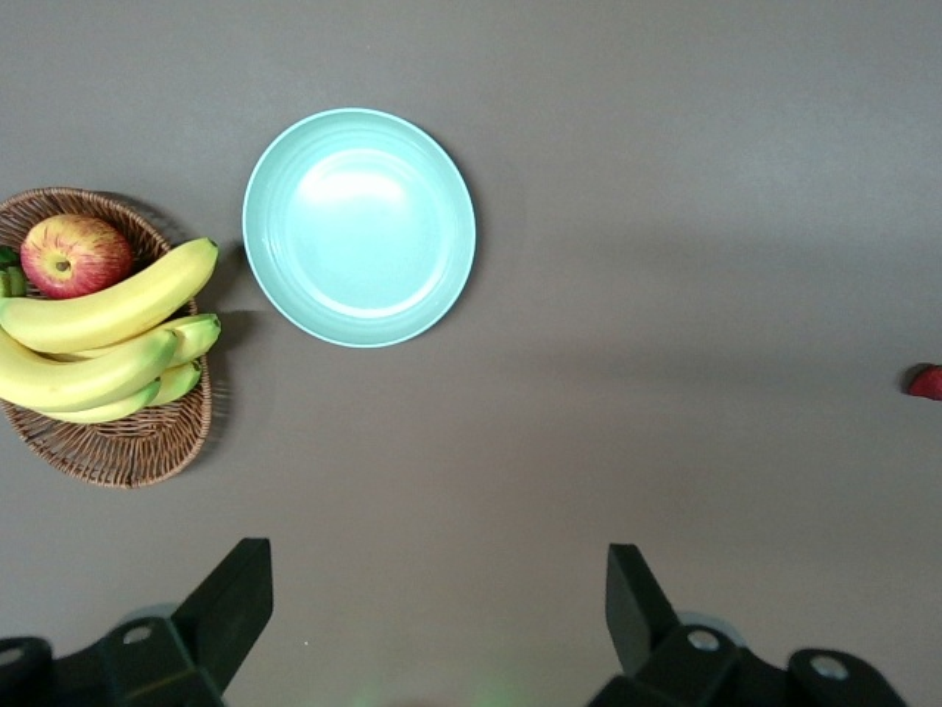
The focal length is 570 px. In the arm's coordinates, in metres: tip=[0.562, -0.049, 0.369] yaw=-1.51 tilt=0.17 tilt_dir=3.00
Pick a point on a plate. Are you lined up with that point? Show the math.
Plate: at (358, 212)
Spot straight below the gripper: (477, 326)
Gap right in the picture: about -0.101 m
Gap up in the picture: about 0.103 m
Picture right, in the arm's axes = (cos(yaw), sin(yaw)) = (cos(-1.51), sin(-1.51)) = (0.061, -0.998)
Picture up, in the arm's axes = (-sin(yaw), cos(yaw)) = (0.998, 0.061)
Move = gap right * picture right + gap up * picture up = -0.101 * (0.061, -0.998) + 0.103 * (0.998, 0.061) = (0.097, 0.107) m
Goal = tip + move = (0.562, -0.049) + (0.097, 0.107) = (0.659, 0.058) m
Length of the move = sqrt(0.097^2 + 0.107^2) = 0.144 m
Lined up (within 0.02 m)? 0.144 >= 0.02, so no
